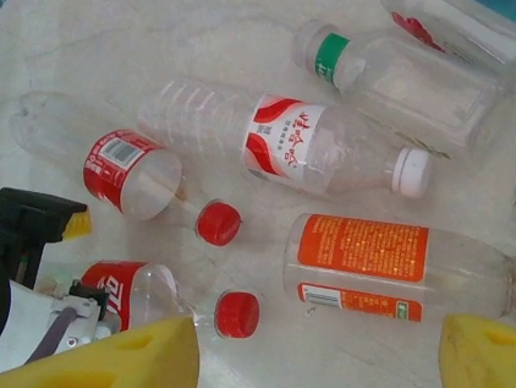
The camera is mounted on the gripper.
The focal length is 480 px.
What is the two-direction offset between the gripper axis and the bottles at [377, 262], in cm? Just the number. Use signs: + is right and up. [3.7, -10.5]
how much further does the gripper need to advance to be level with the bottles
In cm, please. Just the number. 15.7
